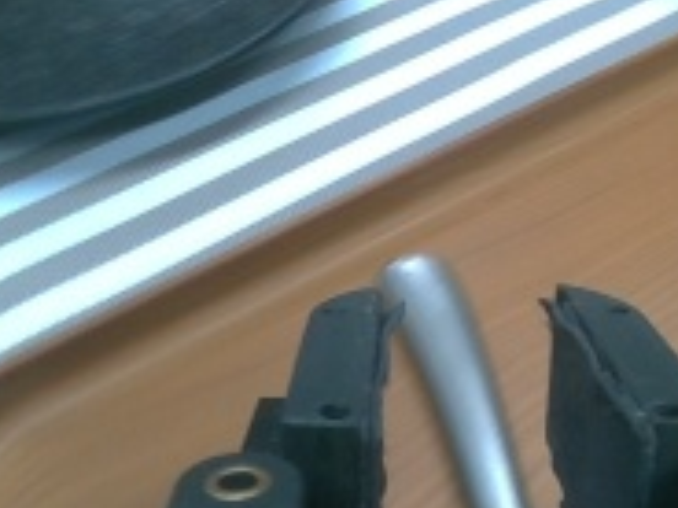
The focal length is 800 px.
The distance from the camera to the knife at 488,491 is 15.8 cm.
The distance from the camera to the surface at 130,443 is 17.5 cm.
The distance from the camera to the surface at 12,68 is 25.9 cm.
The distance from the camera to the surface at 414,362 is 18.5 cm.
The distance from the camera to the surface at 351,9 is 29.4 cm.
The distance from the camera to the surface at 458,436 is 16.8 cm.
